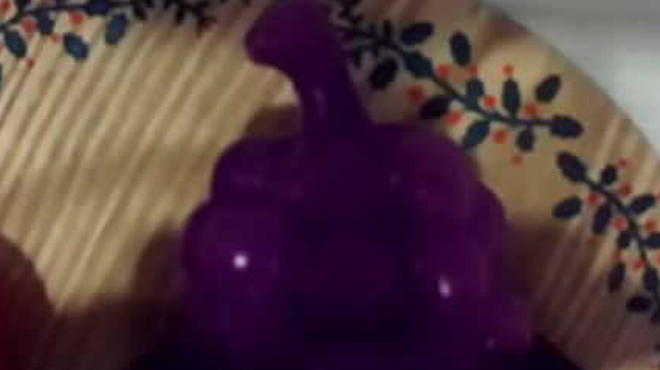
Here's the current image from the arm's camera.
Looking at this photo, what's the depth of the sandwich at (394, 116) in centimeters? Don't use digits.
Not in frame
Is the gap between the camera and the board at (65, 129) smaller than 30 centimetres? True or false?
True
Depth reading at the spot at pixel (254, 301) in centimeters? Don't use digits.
Nine centimetres
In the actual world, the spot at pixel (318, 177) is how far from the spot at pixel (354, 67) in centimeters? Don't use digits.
Four centimetres
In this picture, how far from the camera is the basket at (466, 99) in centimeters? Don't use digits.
Not visible
